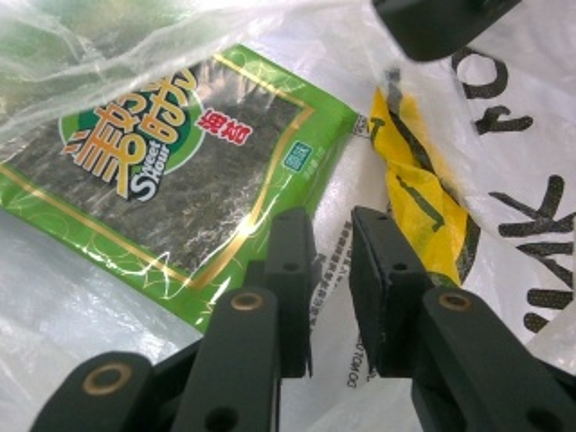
(1) Of the two, the surface at (164, 261) and the surface at (24, 38), which is closest to the camera?
Solution: the surface at (164, 261)
(2) Of the two, the surface at (333, 398) and the surface at (402, 351), which is closest to the camera?
Solution: the surface at (402, 351)
(3) Of the two, the surface at (265, 236) and the surface at (359, 132), which is closest to the camera?
Solution: the surface at (265, 236)
